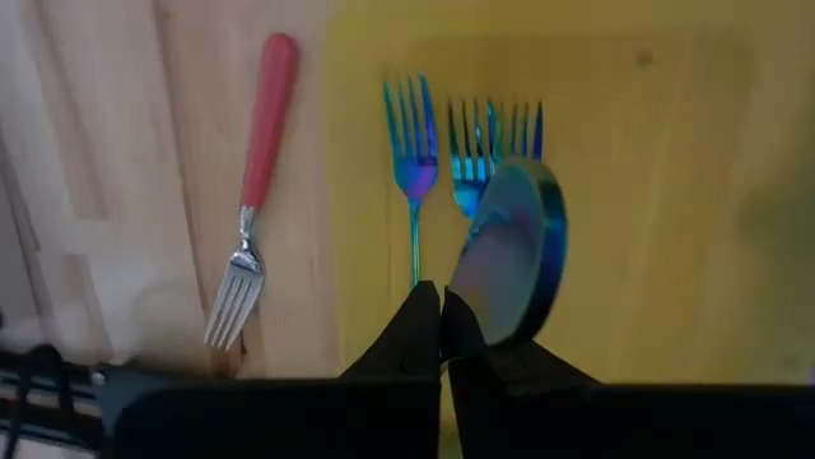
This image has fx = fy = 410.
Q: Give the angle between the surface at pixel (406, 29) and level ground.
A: 1°
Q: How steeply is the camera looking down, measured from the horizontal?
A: 69°
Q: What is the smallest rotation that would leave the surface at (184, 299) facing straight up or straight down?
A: 0°
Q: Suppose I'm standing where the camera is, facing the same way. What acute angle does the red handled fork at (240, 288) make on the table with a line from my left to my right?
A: 70°
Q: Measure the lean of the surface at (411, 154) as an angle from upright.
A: 80°
